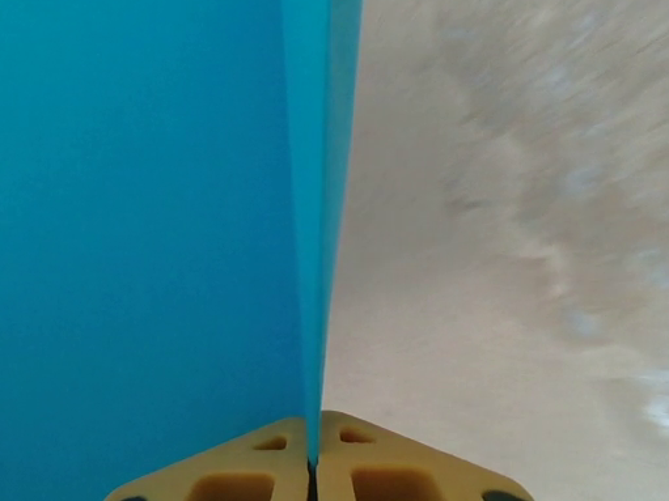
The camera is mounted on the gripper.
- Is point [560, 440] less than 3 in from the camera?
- no
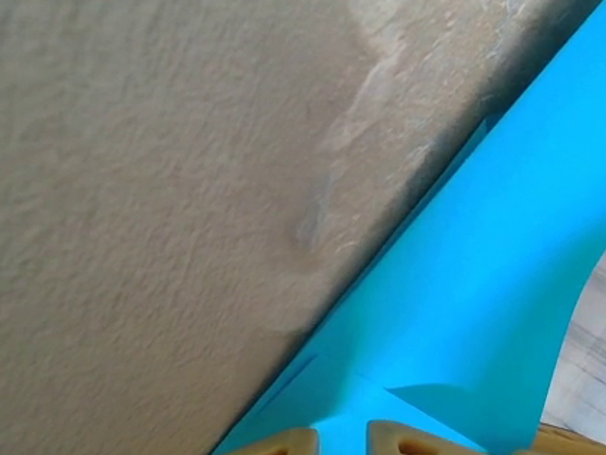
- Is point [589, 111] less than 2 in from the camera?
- no
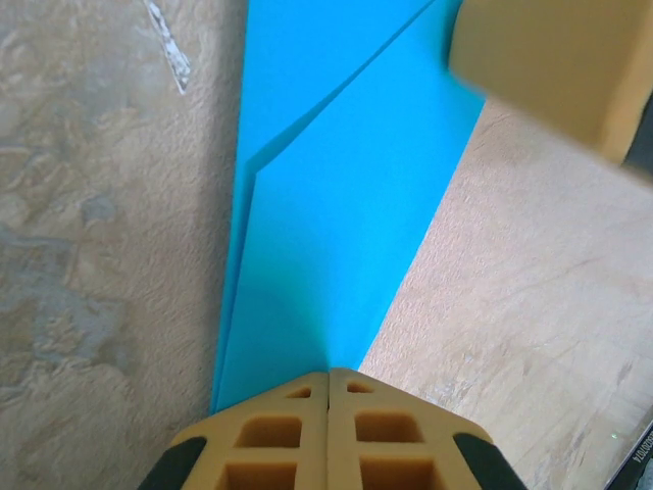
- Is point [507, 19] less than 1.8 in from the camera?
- no
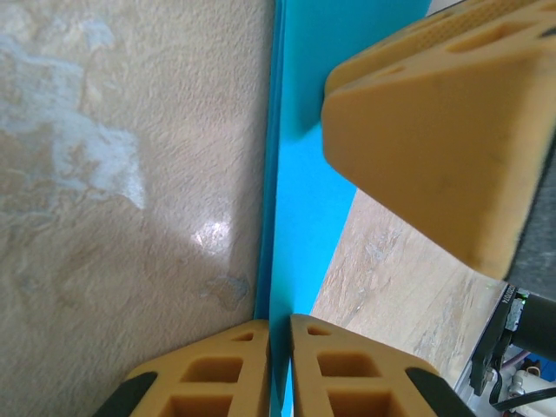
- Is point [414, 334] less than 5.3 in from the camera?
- no
